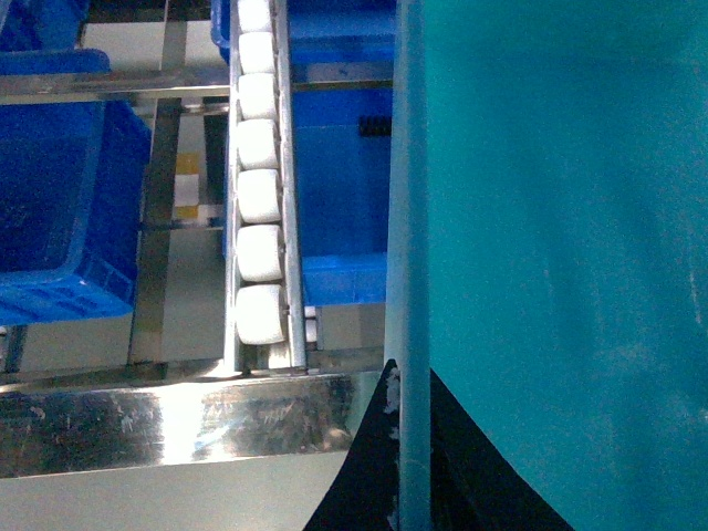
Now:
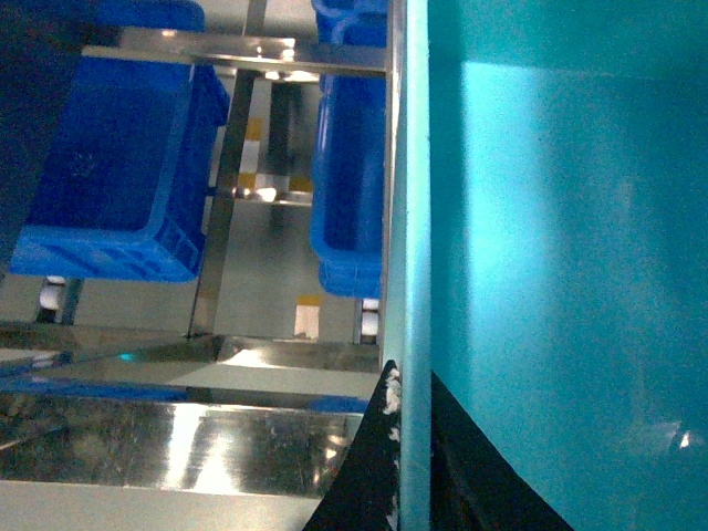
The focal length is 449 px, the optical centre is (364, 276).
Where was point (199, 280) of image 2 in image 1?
[134, 311]
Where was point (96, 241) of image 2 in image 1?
[19, 283]
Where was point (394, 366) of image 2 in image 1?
on the gripper
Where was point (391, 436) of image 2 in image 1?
on the gripper
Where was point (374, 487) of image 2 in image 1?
on the gripper
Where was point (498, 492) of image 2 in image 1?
on the gripper
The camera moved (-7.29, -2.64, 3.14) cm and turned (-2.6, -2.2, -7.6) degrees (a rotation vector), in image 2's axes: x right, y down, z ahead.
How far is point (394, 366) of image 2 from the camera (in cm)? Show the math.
Match in image 1: it moves with the camera, so can't triangulate
Depth ≈ 8.2 cm
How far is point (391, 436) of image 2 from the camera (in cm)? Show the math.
Match in image 1: it moves with the camera, so can't triangulate
Depth ≈ 7.1 cm
